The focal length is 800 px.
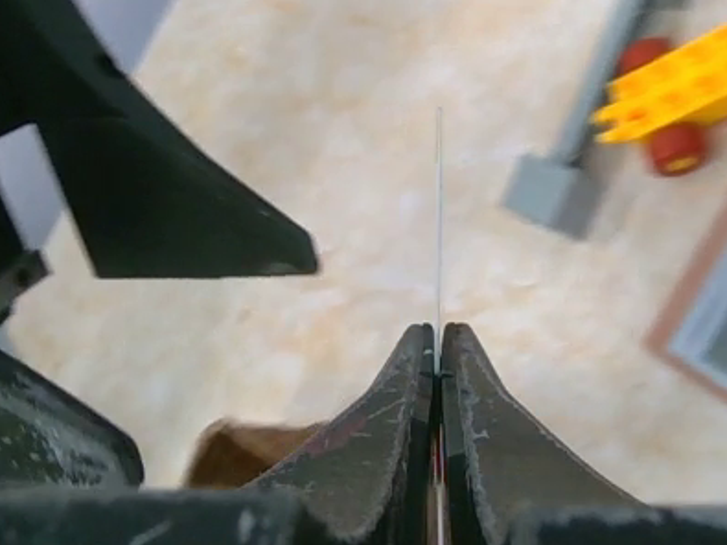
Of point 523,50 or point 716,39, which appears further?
point 523,50

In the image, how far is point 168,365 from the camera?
23.16 inches

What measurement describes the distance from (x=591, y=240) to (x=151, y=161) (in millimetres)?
228

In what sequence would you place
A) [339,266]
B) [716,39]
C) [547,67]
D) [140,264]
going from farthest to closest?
[339,266] → [547,67] → [716,39] → [140,264]

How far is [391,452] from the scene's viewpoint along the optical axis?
0.088 metres

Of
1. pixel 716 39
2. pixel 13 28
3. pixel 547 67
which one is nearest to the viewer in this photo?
pixel 13 28

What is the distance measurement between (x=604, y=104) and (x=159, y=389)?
14.83 inches

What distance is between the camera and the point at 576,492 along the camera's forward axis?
0.072 meters

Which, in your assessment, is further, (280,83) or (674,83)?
(280,83)

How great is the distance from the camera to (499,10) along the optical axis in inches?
17.62

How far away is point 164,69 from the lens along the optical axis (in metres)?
0.688

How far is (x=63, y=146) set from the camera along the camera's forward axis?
0.762ft

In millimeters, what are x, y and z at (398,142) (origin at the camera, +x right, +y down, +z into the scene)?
(22, -79, 480)

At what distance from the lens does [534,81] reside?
16.54 inches

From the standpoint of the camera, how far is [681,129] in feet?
1.083

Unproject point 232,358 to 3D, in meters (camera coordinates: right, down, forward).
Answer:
(-0.084, 0.055, 0.542)

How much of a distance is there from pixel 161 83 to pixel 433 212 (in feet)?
1.116

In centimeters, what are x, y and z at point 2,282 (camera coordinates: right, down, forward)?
(-10.0, 0.2, 23.8)

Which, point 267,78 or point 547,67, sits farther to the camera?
point 267,78

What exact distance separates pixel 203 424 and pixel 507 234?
25.4 cm

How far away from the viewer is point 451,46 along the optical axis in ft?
1.532

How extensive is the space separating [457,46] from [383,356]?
18.6 centimetres

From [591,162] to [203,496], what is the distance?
0.375 metres
